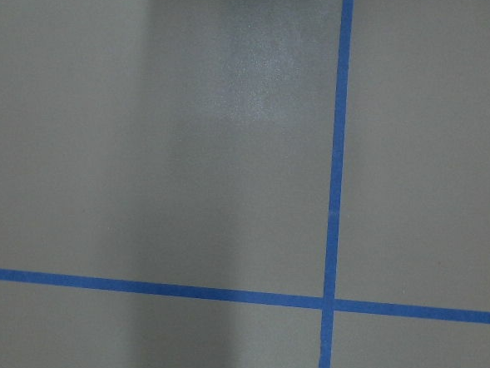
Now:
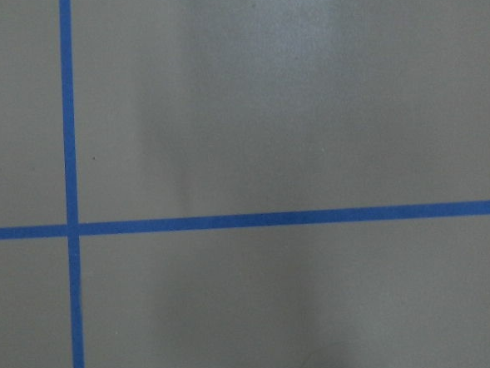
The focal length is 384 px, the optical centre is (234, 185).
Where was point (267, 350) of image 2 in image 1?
out of view
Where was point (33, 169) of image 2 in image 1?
out of view
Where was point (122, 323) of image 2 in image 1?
out of view
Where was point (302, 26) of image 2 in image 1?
[108, 131]
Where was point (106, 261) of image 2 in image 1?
out of view
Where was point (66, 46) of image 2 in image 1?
out of view
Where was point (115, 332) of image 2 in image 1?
out of view
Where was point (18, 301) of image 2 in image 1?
out of view
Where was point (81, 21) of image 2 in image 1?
out of view
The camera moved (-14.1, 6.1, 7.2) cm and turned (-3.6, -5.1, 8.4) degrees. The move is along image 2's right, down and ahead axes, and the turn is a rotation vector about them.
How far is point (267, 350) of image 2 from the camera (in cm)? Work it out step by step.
In image 1: out of view, so can't triangulate
Depth by eye ~ 28.6 cm
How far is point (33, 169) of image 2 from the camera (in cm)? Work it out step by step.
In image 1: out of view, so can't triangulate
Depth by eye ~ 31.3 cm
